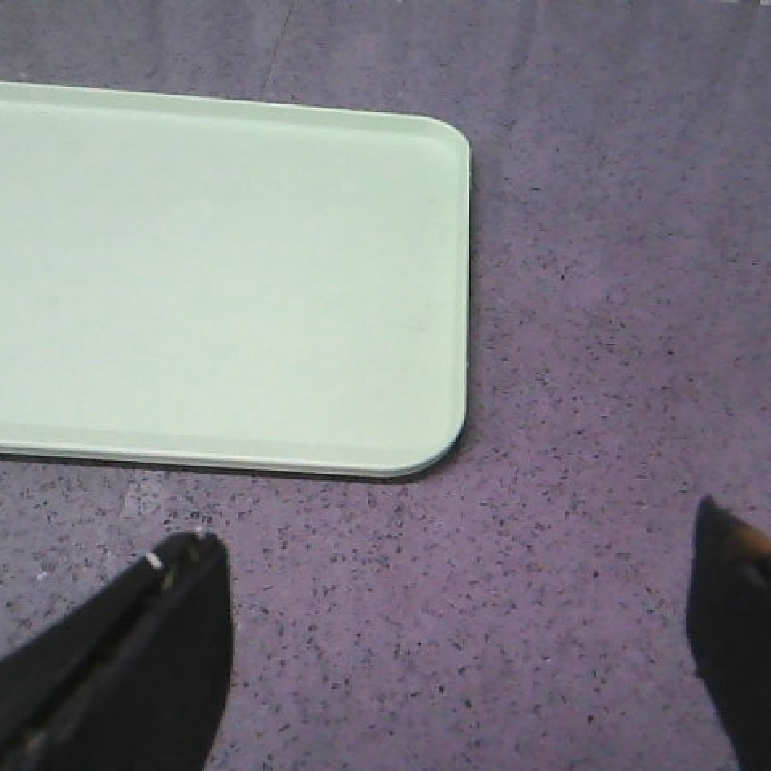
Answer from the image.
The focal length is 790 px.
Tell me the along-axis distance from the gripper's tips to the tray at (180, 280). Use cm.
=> Roughly 28.2 cm
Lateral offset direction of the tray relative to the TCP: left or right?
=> Left
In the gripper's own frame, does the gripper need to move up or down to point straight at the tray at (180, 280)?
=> Down
